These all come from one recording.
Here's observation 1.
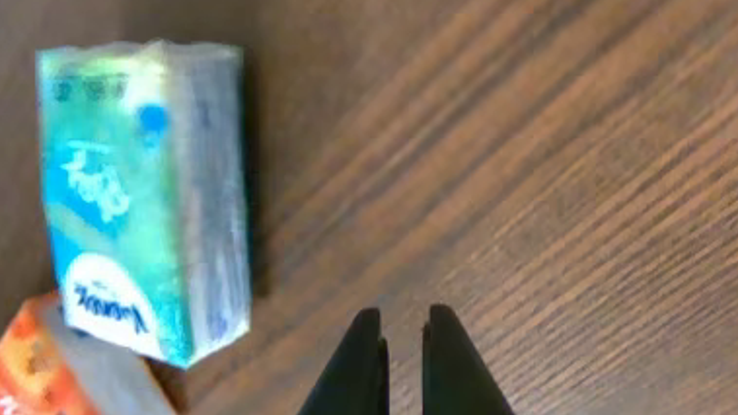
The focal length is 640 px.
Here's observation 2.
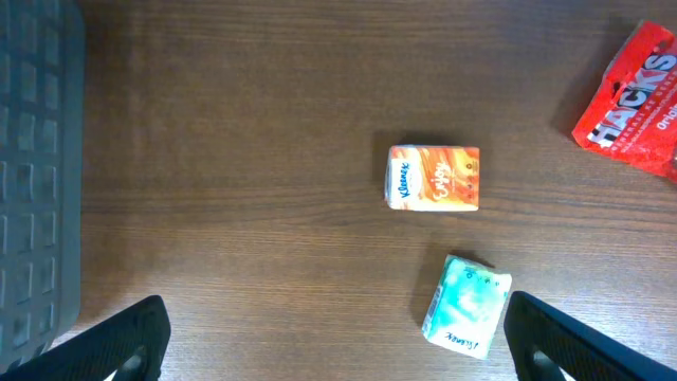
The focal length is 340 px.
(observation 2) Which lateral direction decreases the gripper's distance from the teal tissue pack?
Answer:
right
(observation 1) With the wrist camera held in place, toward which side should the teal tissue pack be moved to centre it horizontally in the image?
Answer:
right
